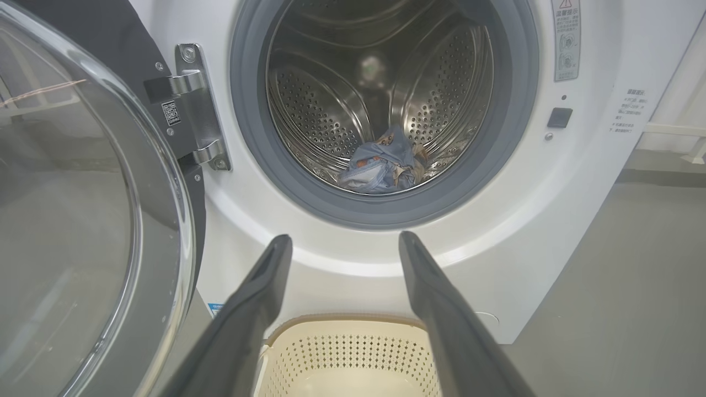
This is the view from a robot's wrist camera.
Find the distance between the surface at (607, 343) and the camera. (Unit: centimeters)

52.3 centimeters

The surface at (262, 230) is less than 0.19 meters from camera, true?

no

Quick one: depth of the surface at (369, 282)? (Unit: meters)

0.422 meters

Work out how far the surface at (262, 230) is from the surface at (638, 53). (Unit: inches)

18.6 inches

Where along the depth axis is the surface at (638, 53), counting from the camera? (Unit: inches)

9.5 inches

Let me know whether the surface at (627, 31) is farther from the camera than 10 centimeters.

yes

